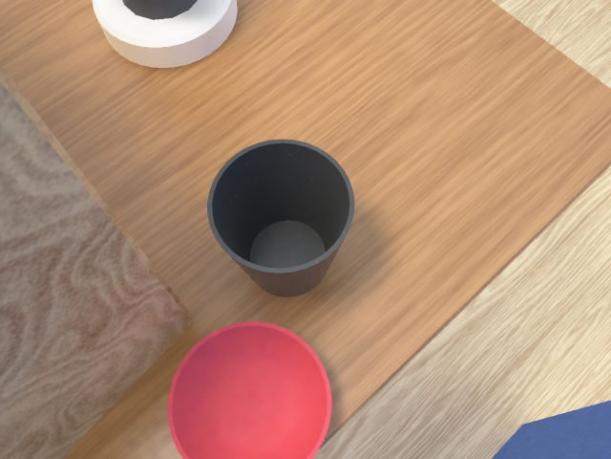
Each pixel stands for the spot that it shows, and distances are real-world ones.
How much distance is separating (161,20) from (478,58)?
10.87 inches

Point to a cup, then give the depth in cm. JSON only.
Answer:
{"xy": [282, 213], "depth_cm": 46.0}

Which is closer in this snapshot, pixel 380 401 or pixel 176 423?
pixel 176 423

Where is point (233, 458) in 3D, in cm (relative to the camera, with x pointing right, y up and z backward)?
(-4.8, -15.2, -39.9)

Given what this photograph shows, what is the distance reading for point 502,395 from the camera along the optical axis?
1333 mm

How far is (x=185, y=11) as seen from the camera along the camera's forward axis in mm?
511

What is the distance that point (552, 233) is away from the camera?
4.852 feet

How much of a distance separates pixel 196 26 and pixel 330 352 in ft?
0.953

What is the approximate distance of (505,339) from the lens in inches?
54.36

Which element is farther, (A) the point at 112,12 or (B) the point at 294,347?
(A) the point at 112,12

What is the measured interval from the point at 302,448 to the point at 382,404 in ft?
3.230

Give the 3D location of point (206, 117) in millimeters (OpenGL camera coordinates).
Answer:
(-84, 95, -511)

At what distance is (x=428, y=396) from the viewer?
133.6cm

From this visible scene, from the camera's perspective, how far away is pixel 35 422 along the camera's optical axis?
34.0cm

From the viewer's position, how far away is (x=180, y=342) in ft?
1.434

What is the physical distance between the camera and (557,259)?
1.453 m

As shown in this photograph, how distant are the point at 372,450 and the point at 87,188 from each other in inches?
46.49
